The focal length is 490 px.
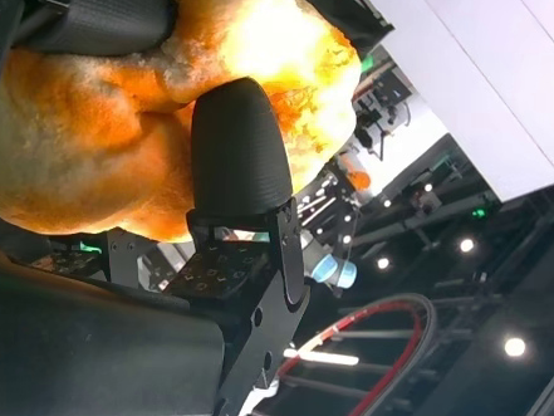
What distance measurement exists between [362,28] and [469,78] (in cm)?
166.9

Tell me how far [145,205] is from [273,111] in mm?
38

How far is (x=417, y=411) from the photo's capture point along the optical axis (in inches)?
160.14

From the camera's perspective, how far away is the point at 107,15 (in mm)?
82

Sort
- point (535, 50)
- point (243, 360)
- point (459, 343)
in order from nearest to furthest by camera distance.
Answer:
point (243, 360), point (535, 50), point (459, 343)

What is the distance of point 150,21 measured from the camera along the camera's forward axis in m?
0.091

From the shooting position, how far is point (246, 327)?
0.319 ft

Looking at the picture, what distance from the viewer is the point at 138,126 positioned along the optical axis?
0.340 ft

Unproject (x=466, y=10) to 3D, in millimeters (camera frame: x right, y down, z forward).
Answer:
(918, -959, 2398)

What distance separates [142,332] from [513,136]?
2933mm

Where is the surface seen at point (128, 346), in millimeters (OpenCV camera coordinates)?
(-20, 19, 65)

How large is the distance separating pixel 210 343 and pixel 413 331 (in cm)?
536.3

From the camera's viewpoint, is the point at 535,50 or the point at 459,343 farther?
the point at 459,343

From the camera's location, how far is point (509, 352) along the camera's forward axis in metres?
3.977

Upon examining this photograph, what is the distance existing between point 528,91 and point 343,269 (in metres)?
1.705

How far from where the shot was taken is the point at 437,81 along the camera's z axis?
2.787m

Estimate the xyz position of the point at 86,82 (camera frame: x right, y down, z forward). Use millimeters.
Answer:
(-37, -25, 92)

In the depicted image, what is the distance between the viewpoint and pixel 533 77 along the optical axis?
94.24 inches

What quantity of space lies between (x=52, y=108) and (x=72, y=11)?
24 mm

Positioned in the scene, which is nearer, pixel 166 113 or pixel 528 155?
pixel 166 113

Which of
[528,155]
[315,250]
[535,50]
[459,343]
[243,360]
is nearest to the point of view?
[243,360]

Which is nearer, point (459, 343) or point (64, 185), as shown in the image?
point (64, 185)

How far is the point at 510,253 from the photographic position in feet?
16.696
